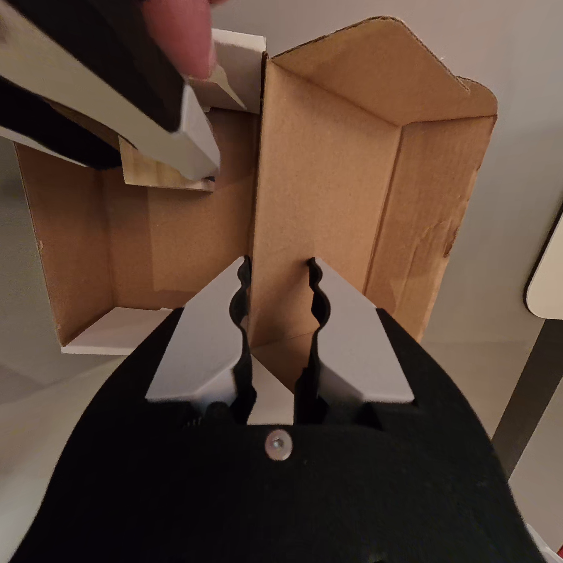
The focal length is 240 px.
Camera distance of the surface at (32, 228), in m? 0.162 m.
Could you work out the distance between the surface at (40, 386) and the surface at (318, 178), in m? 0.279 m.
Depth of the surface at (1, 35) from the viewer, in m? 0.039 m.
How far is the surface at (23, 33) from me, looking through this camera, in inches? 1.5 in.
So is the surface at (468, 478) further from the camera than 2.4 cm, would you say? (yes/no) Yes.
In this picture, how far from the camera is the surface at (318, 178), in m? 0.133 m.
